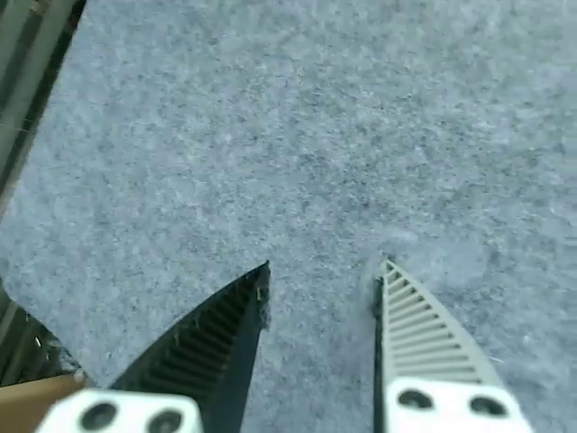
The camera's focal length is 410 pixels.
As seen in the photo, which lies farther from the camera: the spot at (559, 69) or the spot at (244, 69)?
[a] the spot at (244, 69) [b] the spot at (559, 69)
Answer:
a
Let me know the depth of the spot at (314, 149).
[a] 5.2 centimetres [b] 10.1 centimetres [c] 19.4 centimetres [d] 2.7 centimetres
Answer:
c
Tell me the distance between the spot at (285, 241) and the spot at (154, 241).
[a] 14.2 centimetres [b] 8.6 centimetres [c] 5.2 centimetres
Answer:
b
Could you estimate how far the spot at (285, 241) is from the camera?
[a] 19.8 centimetres [b] 11.3 centimetres
Answer:
a
Report the depth value at the spot at (561, 131).
[a] 26.5 centimetres [b] 8.3 centimetres [c] 14.8 centimetres
Answer:
c
Please tell me the depth of the spot at (154, 241) as seen from the camera.
[a] 14.1 centimetres [b] 23.8 centimetres
Answer:
b
If I'm looking through this camera, how far away is the spot at (437, 235)?
[a] 77.3 centimetres [b] 35.8 centimetres [c] 16.6 centimetres
Answer:
c
